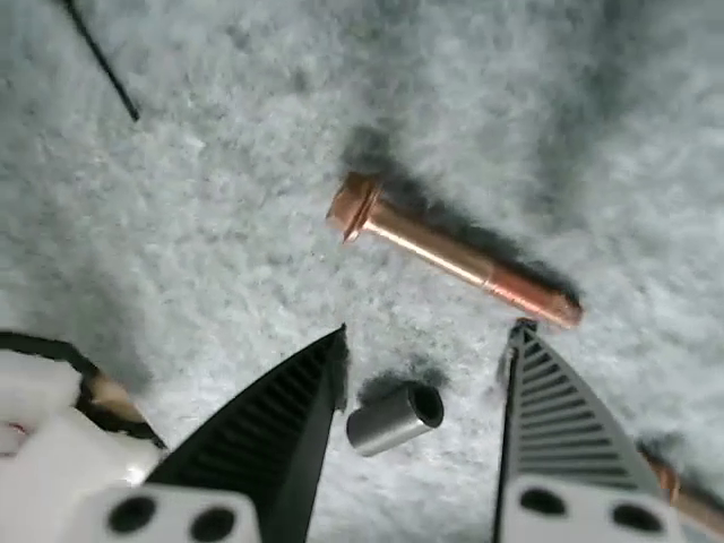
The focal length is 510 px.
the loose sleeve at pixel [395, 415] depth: 6.6 in.
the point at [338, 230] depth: 5.6 in.
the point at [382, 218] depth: 5.3 in.
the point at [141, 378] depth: 8.2 in.
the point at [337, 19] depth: 4.5 in.
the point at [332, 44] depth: 4.6 in.
